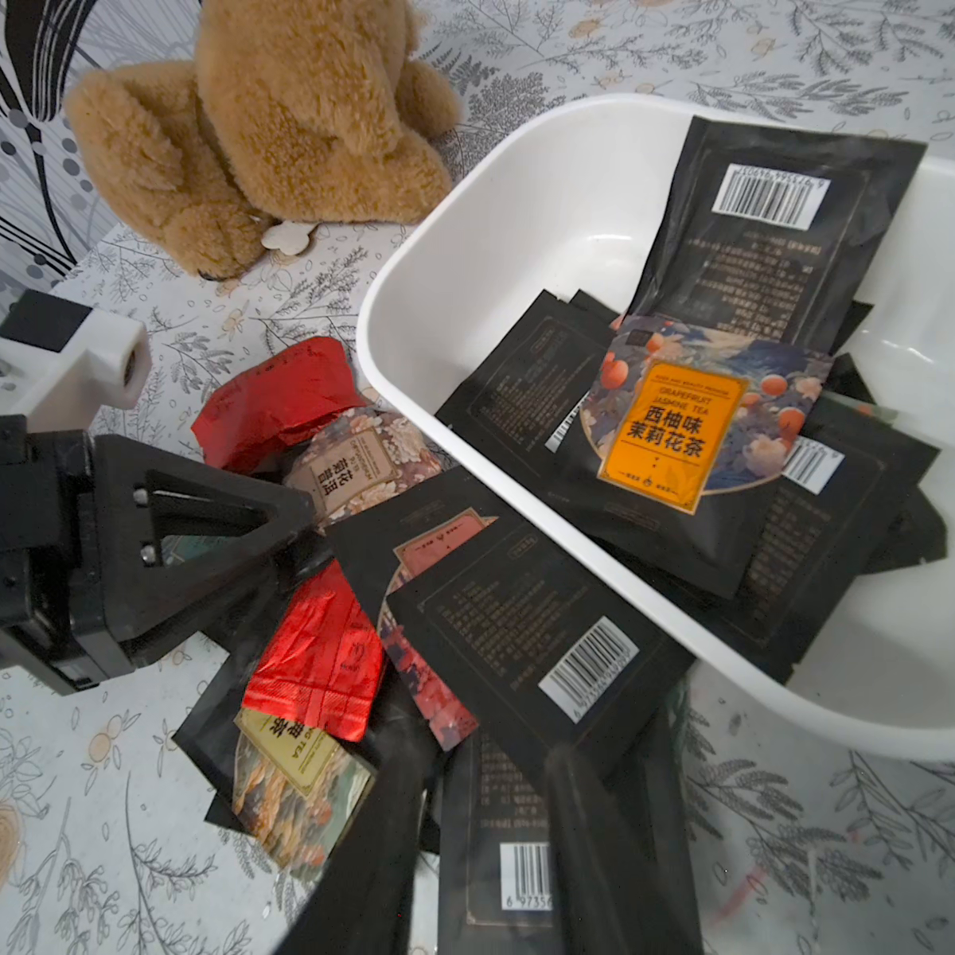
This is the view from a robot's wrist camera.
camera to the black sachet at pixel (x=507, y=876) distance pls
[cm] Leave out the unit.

16.5

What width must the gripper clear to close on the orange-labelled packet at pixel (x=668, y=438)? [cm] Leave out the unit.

3.5

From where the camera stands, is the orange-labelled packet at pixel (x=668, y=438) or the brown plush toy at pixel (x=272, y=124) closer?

orange-labelled packet

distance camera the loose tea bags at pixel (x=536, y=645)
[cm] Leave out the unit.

18.2

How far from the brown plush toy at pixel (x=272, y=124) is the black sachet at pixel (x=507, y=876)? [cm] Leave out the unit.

35.4

